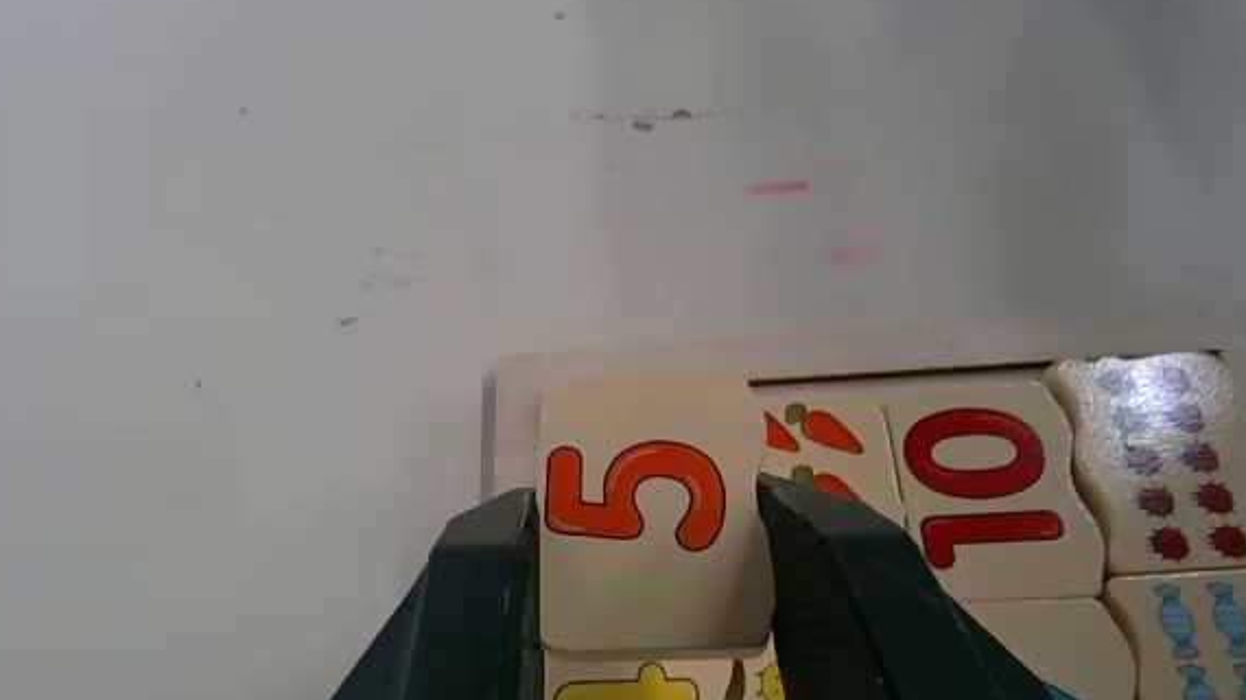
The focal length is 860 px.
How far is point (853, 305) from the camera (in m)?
0.154
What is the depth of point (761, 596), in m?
0.093
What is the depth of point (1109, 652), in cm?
12.1
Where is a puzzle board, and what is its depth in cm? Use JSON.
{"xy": [1072, 471], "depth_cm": 13.3}
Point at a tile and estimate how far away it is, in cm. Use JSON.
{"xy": [652, 543], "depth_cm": 9.5}
